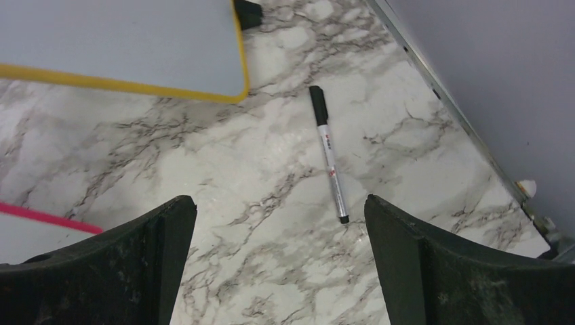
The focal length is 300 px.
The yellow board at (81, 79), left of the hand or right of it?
Left
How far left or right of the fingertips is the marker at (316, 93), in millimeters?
Right: 33 millimeters
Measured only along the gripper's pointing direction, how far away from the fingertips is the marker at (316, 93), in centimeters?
16.7 centimeters
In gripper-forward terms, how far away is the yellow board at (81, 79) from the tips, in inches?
2.6 inches
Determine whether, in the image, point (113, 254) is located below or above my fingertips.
Below
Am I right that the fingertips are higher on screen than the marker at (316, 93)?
No
